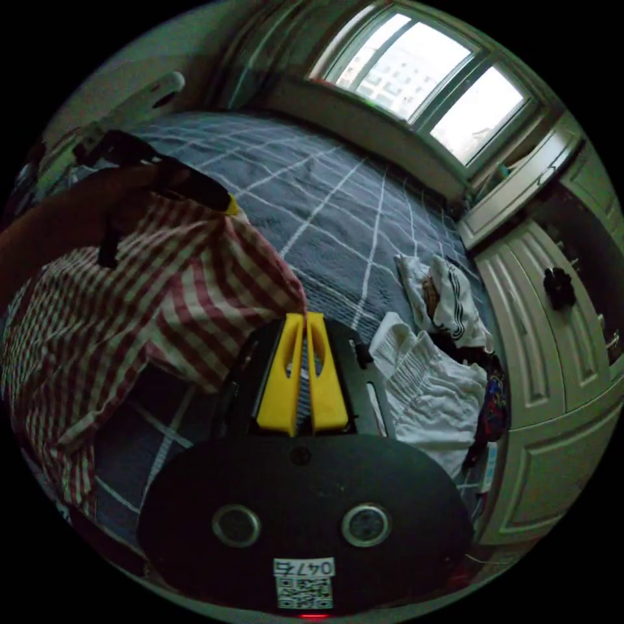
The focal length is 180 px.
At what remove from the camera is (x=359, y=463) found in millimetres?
43

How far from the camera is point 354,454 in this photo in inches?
1.78

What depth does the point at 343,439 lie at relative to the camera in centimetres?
4.9

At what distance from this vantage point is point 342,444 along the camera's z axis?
0.048m

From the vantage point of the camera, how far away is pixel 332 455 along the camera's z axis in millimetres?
45

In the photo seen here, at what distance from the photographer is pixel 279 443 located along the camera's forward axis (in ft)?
0.158

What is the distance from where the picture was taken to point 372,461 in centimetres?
4.3

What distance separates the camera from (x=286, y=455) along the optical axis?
0.147 ft

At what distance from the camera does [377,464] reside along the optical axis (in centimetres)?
4.2
